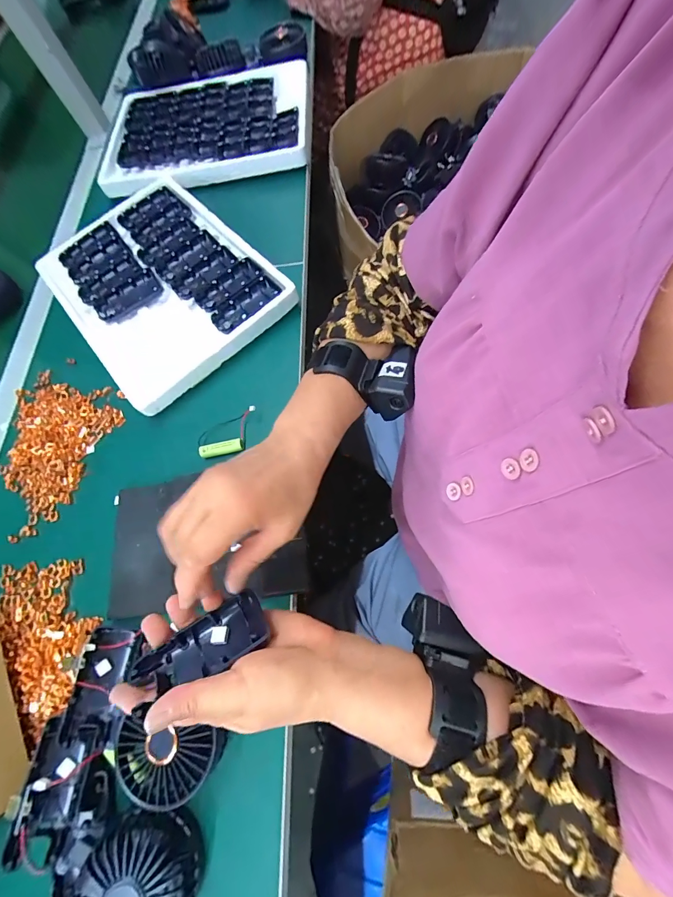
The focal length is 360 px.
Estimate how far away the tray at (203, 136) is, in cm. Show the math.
Edges: (105, 153), (309, 113)
Actual size: about 34.7 cm
Size in pixels = sqrt((309 - 105)^2 + (153 - 113)^2) = 208 px
Depth = focal length * actual size / size in pixels = 360 * 34.7 / 208 = 60.1 cm
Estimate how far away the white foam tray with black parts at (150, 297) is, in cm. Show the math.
Edges: (102, 365), (256, 250)
Actual size: about 27.2 cm
Size in pixels = sqrt((256 - 102)^2 + (365 - 250)^2) = 192 px
Depth = focal length * actual size / size in pixels = 360 * 27.2 / 192 = 51.0 cm
